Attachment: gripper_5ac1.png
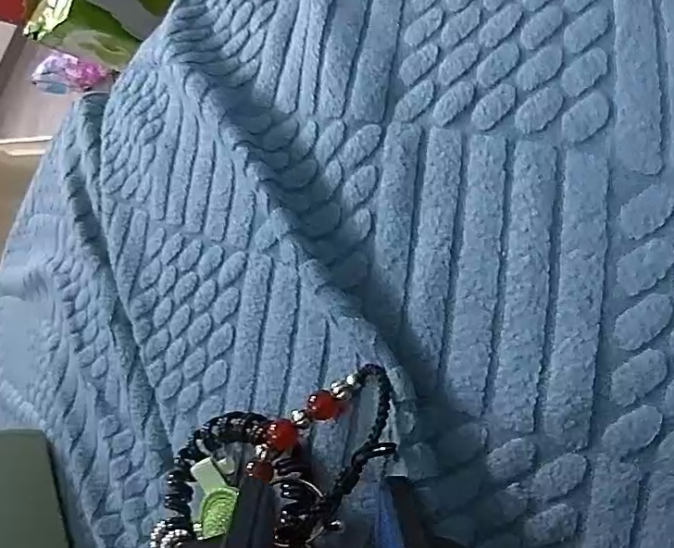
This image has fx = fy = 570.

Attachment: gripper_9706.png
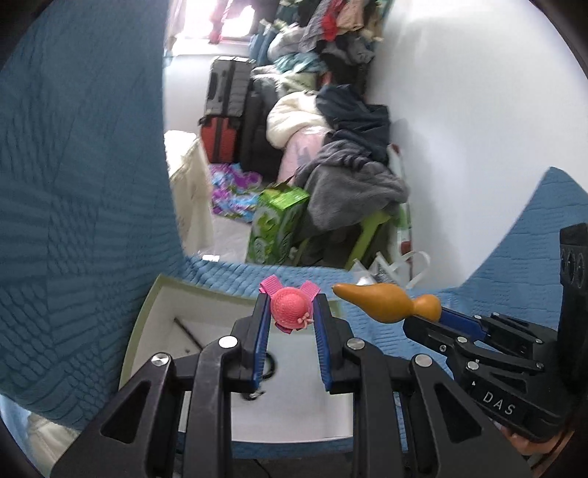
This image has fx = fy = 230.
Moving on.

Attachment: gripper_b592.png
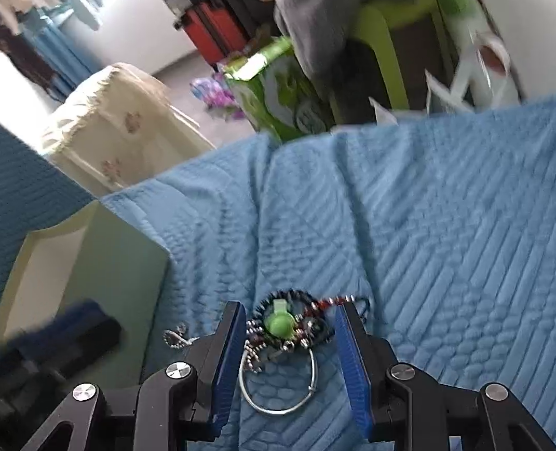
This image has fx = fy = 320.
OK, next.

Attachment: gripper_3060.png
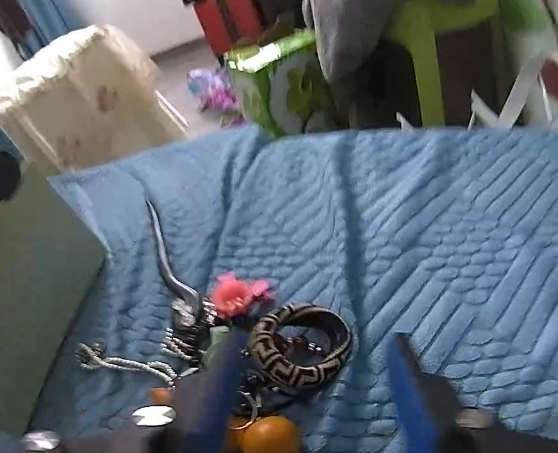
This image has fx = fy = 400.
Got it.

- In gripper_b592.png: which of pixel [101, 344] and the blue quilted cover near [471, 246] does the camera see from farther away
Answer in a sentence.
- Of pixel [101, 344] and the blue quilted cover near [471, 246], the one with the larger depth is the blue quilted cover near [471, 246].
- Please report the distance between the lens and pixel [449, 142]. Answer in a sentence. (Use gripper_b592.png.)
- The distance between the camera and pixel [449, 142] comes out to 26.5 cm.
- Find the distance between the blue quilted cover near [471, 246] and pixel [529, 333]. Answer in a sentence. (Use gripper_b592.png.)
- The segment joining the blue quilted cover near [471, 246] and pixel [529, 333] has a length of 8.1 cm.
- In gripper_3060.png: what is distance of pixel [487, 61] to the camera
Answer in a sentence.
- The camera is separated from pixel [487, 61] by 58.9 cm.
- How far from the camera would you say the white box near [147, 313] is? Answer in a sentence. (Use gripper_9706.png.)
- The z-distance from the camera to the white box near [147, 313] is 21.7 cm.
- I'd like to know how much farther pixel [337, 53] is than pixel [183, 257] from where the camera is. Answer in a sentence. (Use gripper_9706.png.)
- Taking pixel [183, 257] as the reference, pixel [337, 53] is farther away by 57.8 cm.
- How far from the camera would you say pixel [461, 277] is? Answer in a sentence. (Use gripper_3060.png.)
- The photo places pixel [461, 277] at a depth of 20.3 cm.
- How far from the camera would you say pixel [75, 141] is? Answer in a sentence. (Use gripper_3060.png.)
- The distance between the lens and pixel [75, 141] is 61.5 cm.
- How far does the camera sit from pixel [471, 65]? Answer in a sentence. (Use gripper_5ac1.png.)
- Pixel [471, 65] lies at roughly 13.2 cm from the camera.
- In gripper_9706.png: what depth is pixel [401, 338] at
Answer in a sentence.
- The scene depth at pixel [401, 338] is 37.9 cm.
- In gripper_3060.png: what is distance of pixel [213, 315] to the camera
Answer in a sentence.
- Pixel [213, 315] sits 21.8 cm from the camera.
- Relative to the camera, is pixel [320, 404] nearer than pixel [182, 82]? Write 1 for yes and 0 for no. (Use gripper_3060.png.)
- 1
